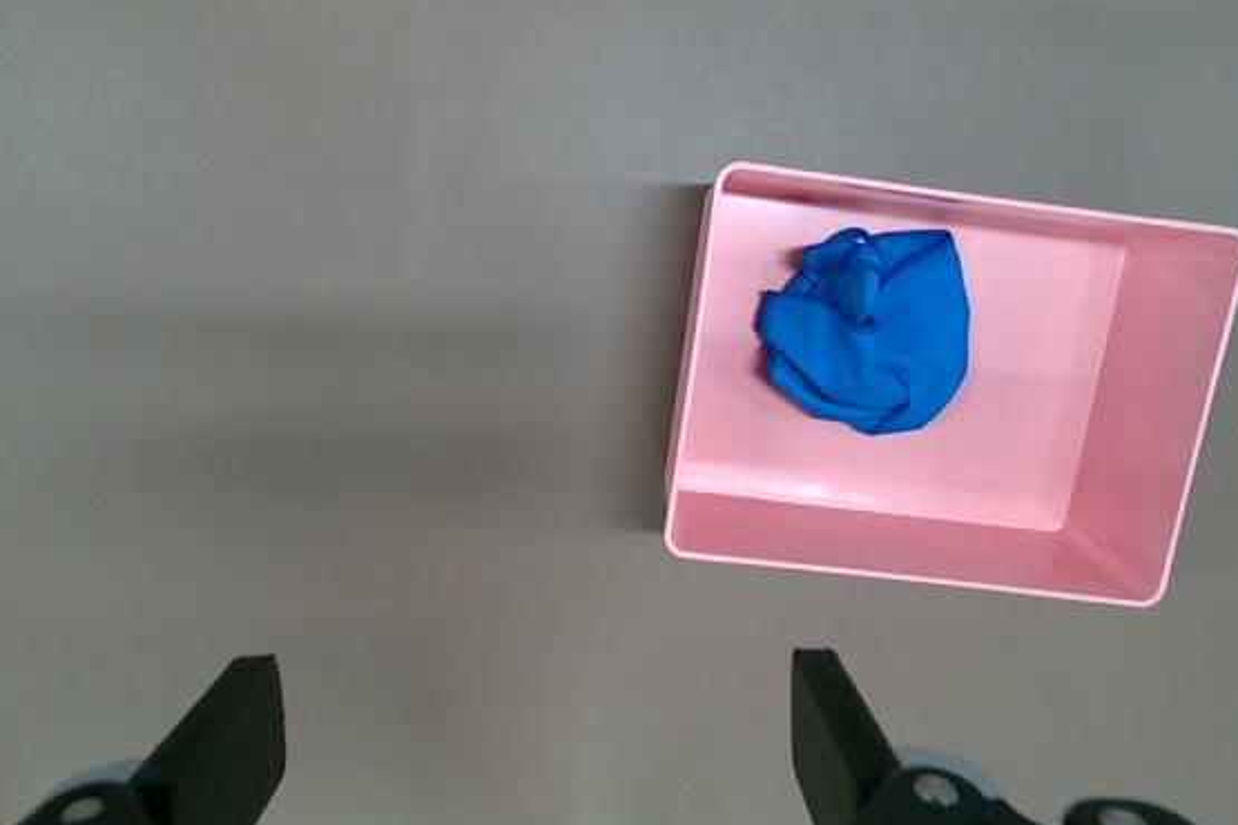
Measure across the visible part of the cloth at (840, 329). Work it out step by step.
Real span ≈ 14.5 cm
Edges: (757, 328), (966, 333)
Apparent span = √((966 − 757)² + (333 − 328)²) = 209 px
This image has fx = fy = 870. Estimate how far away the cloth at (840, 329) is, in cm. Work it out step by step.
Distance = focal length × real span ÷ apparent span = 870 × 14.5 ÷ 209 = 60.4 cm
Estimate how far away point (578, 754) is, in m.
0.671
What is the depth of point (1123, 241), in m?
0.600
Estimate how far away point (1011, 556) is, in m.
0.596
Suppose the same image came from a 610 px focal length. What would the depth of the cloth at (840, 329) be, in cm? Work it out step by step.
Distance = focal length × real span ÷ apparent span = 610 × 14.5 ÷ 209 = 42.3 cm
